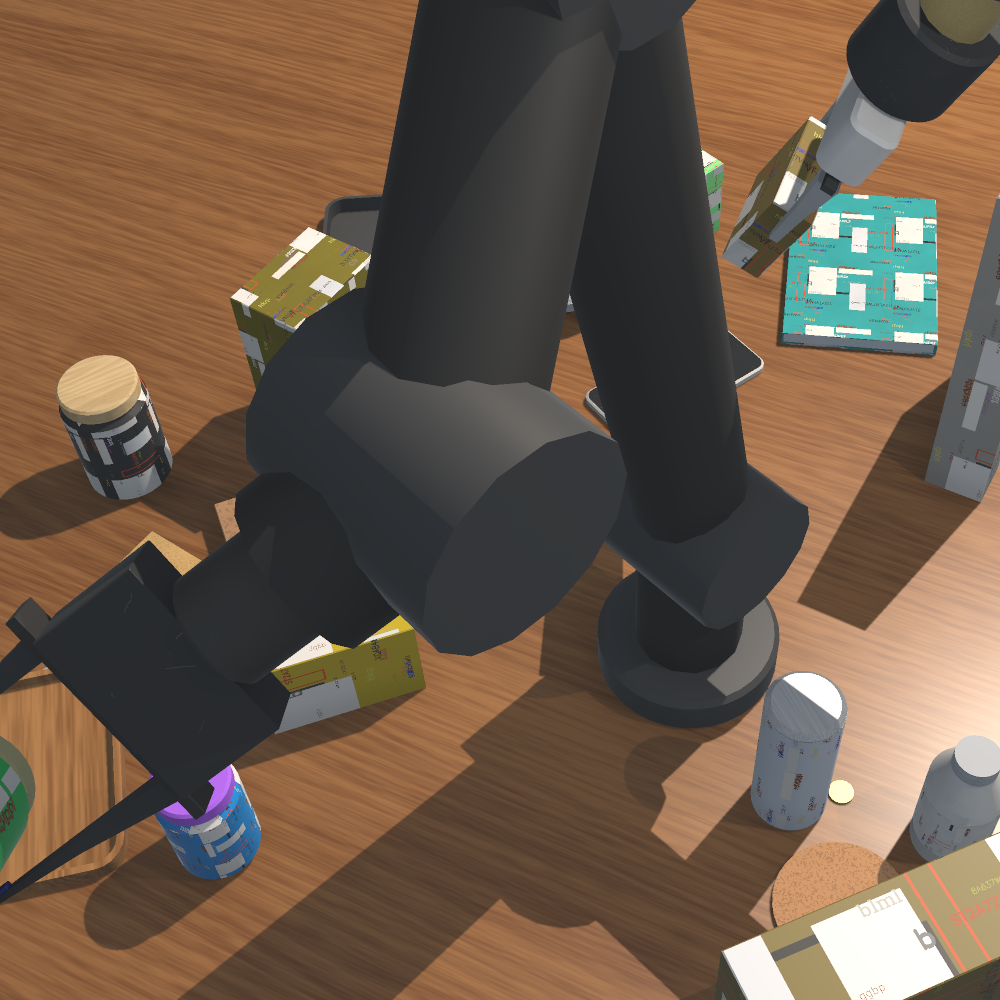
Estimate depth: the bottle at (x=958, y=798). Use a full sentence.
Answer: The bottle at (x=958, y=798) lies at roughly 92.9 cm from the camera.
Where along the depth axis is the can at (x=797, y=749), counting from the camera? Use a full sentence.
Answer: Along the camera's viewing axis, the can at (x=797, y=749) is 92.4 cm out.
From this vantage point, how far off is the coin at (x=841, y=792)? Use a full sentence.
Answer: The distance from the camera to the coin at (x=841, y=792) is 103.1 cm.
From this vantage point, how far off is the jar at (x=113, y=427)? Use a full sentence.
Answer: The range from the camera to the jar at (x=113, y=427) is 117.5 cm.
quick q: pixel (x=677, y=774) under 60 cm from the cam?
Answer: No.
how far away is pixel (x=810, y=638) from the camera in this shot
Use a full sentence.
Answer: Pixel (x=810, y=638) has a depth from the camera of 111.6 cm.
